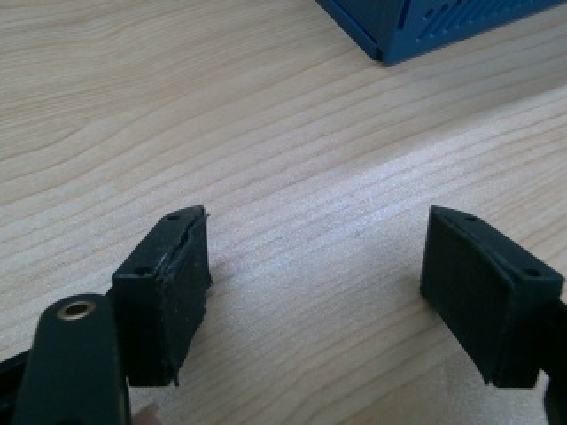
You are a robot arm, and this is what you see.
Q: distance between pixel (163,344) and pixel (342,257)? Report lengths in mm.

60 millimeters.

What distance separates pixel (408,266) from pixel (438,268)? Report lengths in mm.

25 millimeters.

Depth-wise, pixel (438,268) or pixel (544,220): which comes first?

Pixel (438,268).

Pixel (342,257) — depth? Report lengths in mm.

111 millimeters.

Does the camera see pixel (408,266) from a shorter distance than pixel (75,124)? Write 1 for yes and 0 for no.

1

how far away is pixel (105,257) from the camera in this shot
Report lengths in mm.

111 millimeters.

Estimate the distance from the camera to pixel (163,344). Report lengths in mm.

65 millimeters.

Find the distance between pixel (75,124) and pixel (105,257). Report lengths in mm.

57 millimeters.

